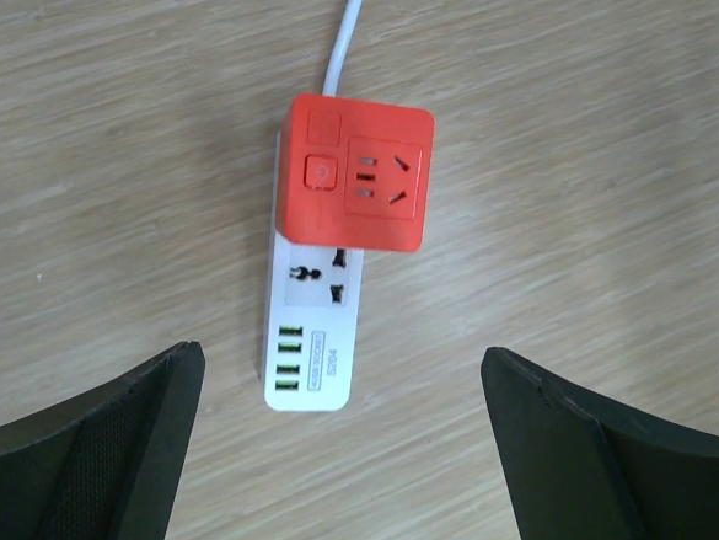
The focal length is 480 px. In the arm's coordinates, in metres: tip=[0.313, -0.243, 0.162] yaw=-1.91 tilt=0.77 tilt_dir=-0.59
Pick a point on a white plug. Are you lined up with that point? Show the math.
White plug: pixel (315, 282)
Spot straight below the gripper: (294, 303)
Gap right in the image ≈ 0.012 m
Gap up in the image ≈ 0.011 m
Image right, in the arm's axes = (cos(yaw), sin(yaw)) = (cos(-1.91), sin(-1.91)) = (-0.333, -0.943)
Image up, in the arm's axes = (-sin(yaw), cos(yaw)) = (0.943, -0.333)
Move = gap right × image right + gap up × image up = 0.012 × (-0.333, -0.943) + 0.011 × (0.943, -0.333) = (0.006, -0.015) m
Goal = tip + move = (0.313, -0.243) + (0.006, -0.015) = (0.319, -0.258) m
Distance to move = √(0.006² + (-0.015)²) = 0.016 m
Lined up (within 0.02 m)? 0.016 < 0.02, so yes
